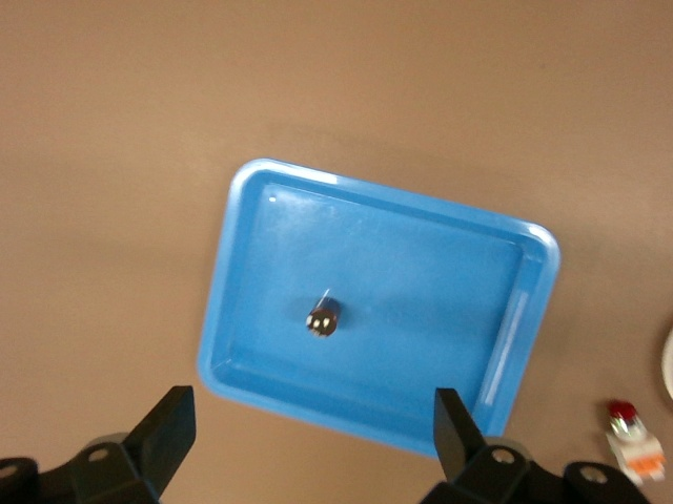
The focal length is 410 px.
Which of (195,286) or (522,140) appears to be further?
(195,286)

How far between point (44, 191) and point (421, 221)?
42.4cm

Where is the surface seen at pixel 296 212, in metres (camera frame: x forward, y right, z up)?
(0.437, -0.047, 0.047)

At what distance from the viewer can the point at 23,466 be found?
0.323ft

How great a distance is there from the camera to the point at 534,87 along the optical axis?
0.397 m

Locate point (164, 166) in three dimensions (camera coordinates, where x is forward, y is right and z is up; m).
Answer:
(0.443, -0.191, 0.099)

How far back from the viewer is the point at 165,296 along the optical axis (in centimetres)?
46.6

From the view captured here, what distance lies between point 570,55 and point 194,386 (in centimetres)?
53.5

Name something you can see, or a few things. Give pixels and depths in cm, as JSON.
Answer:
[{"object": "tiny black cylindrical capacitor", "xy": [323, 318], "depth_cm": 40.2}, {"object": "blue tray", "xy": [421, 316], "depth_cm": 44.1}]

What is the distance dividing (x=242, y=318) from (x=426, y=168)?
25.9 centimetres

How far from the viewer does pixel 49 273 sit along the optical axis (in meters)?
0.475

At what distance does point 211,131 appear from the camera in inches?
17.02

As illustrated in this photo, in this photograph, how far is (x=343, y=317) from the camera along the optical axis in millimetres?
449

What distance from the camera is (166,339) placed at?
1.555 feet

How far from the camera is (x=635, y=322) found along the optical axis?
0.421 meters

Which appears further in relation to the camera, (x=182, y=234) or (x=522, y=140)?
(x=182, y=234)

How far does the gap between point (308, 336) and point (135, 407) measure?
237mm

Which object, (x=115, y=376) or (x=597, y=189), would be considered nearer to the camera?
(x=597, y=189)
